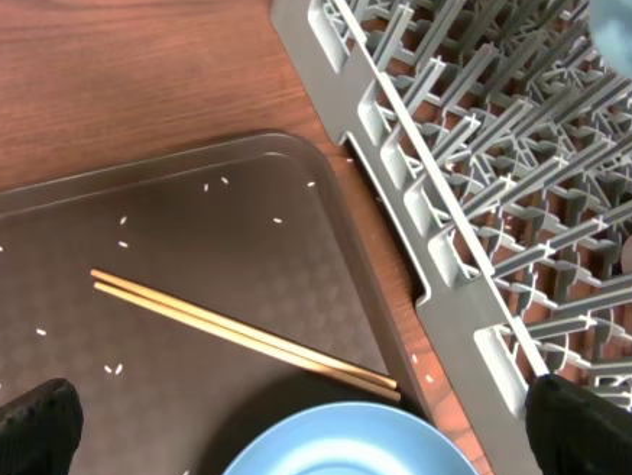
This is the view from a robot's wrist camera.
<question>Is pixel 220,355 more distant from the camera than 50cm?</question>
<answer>no</answer>
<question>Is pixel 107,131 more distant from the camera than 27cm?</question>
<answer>yes</answer>
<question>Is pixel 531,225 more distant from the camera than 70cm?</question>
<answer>no</answer>
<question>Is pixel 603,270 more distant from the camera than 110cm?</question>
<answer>no</answer>
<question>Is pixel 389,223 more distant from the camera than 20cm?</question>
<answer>yes</answer>
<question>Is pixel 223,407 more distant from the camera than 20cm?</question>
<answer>yes</answer>
